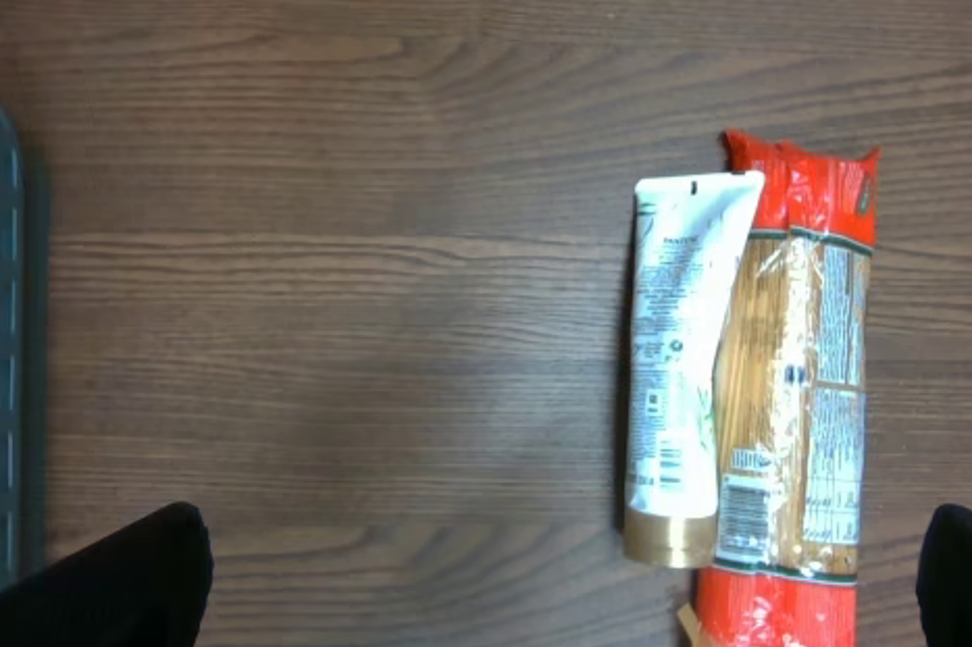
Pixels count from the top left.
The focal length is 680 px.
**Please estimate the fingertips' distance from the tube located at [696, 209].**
30.1 cm

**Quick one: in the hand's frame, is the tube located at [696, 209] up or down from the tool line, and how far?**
down 4.5 cm

